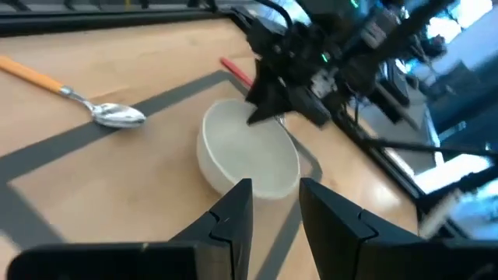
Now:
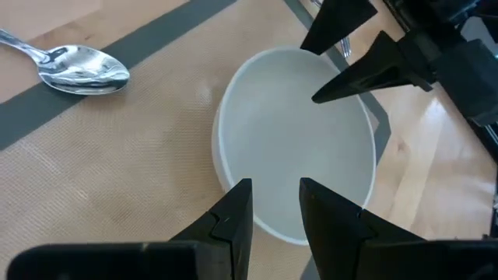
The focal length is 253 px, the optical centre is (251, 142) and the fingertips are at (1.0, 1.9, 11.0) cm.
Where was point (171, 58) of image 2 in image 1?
[170, 114]
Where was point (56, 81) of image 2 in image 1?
[102, 119]
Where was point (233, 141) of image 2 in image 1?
[217, 154]
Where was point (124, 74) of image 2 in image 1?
[142, 117]
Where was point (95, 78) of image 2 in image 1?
[125, 118]
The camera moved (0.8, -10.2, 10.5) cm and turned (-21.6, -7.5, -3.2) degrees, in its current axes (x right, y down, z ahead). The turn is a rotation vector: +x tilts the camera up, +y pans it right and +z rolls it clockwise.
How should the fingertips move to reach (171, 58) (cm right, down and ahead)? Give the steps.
In image 1: (170, 114)
Lens distortion: small
Without the rotation = (170, 114) rotated by (21.6, 7.5, 3.2) degrees = (203, 7)
Parallax in y = 7 − 58 = -51 px
Pixels from centre = 7 − 142 = -135 px
Depth = (focal length × move down − pixels from centre × move ahead) ÷ parallax = (253 × (-10.2) − (-135) × 10.5) ÷ (-51) = (-2580.6 − (-1417.5)) ÷ (-51) = -1163.1 ÷ (-51) = 22.8 cm
Right of the camera = (x − centre x) × depth ÷ focal length = (171 − 251) × 22.8 ÷ 253 = -7.2 cm
Down from the camera = (y − centre y) × depth ÷ focal length = (58 − 142) × 22.8 ÷ 253 = -7.6 cm
From the fingertips = (right, down, depth) − fingertips = (-7.2, -7.6, 22.8) − (1.0, 1.9, 11.0) = (-8.2, -9.5, 11.8) cm
Is that point where the fingertips would close? no
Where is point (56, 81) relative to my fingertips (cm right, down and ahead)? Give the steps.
In image 1: (102, 119)
Lens distortion: small
Without the rotation = (102, 119) rotated by (21.6, 7.5, 3.2) degrees = (134, 11)
Parallax in x = 134 − 56 = 78 px
Pixels from centre = 134 − 251 = -117 px
Depth = (focal length × move right − pixels from centre × move ahead) ÷ parallax = (253 × 0.8 − (-117) × 10.5) ÷ 78 = (202.4 − (-1228.5)) ÷ 78 = 1430.9 ÷ 78 = 18.3 cm
Right of the camera ≈ -14.3 cm
Down from the camera ≈ -4.5 cm
From the fingertips = (right, down, depth) − fingertips = (-14.3, -4.5, 18.3) − (1.0, 1.9, 11.0) = (-15.3, -6.4, 7.3) cm
Is that point where the fingertips would close? no
